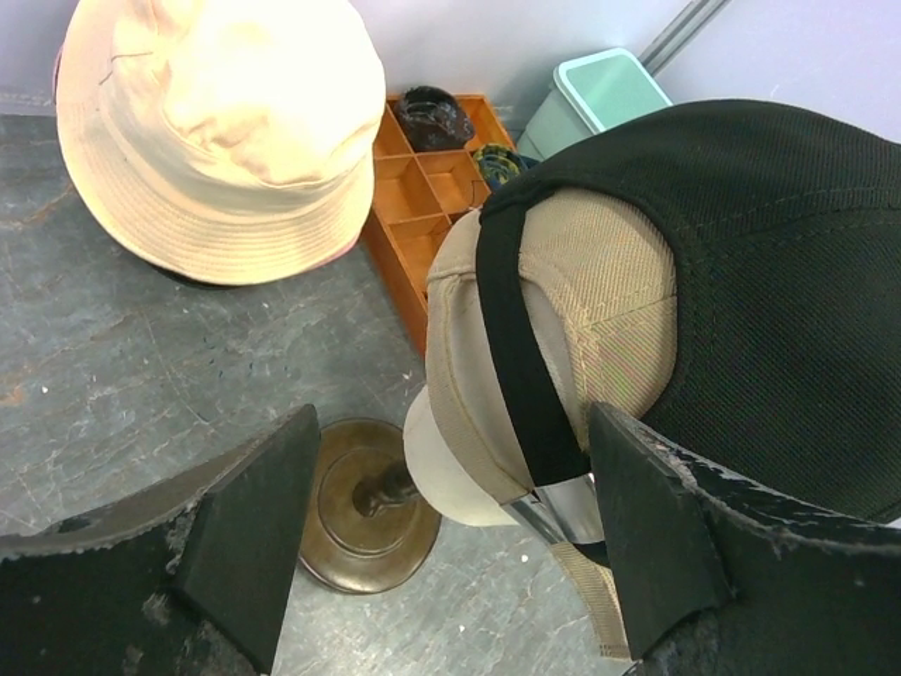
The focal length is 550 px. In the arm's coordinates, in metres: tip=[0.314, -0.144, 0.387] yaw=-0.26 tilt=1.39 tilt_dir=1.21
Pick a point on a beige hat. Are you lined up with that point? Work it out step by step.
Beige hat: at (220, 119)
Spot straight below the gripper: (242, 554)
Error right in the picture ≈ -0.083 m
Error up in the picture ≈ 0.215 m
Picture right, in the arm's axes = (cos(yaw), sin(yaw)) = (cos(-0.26), sin(-0.26)) = (0.966, -0.257)
Picture up, in the arm's axes = (-sin(yaw), cos(yaw)) = (0.257, 0.966)
Move = error right × picture right + error up × picture up = -0.083 × (0.966, -0.257) + 0.215 × (0.257, 0.966) = (-0.025, 0.229) m
Goal = tip + move = (0.314, -0.144) + (-0.025, 0.229) = (0.289, 0.085) m
Distance to move = √((-0.025)² + 0.229²) = 0.230 m
Lined up (within 0.02 m)? 0.230 ≥ 0.02, so no
